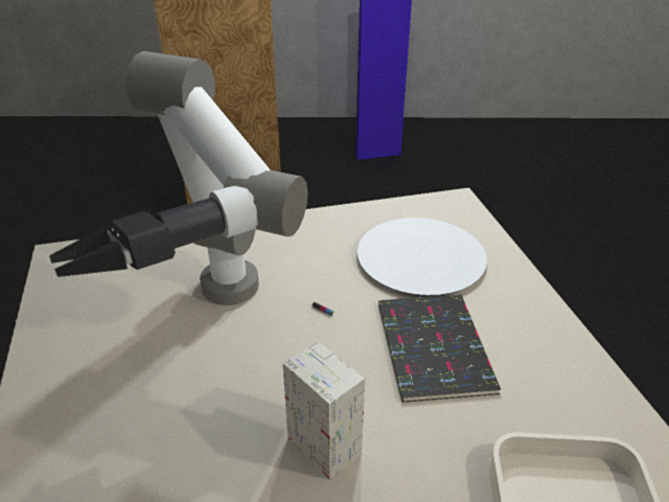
- distance camera to the spot at pixel (x=65, y=213) (inches): 105.9
- depth of the box @ (x=324, y=408) (inches): 30.7
- viewer distance to the book @ (x=436, y=349) (inches): 41.3
- the plate @ (x=421, y=255) camera depth (inches): 50.4
- depth reading for the spot at pixel (x=246, y=41) (inches): 85.5
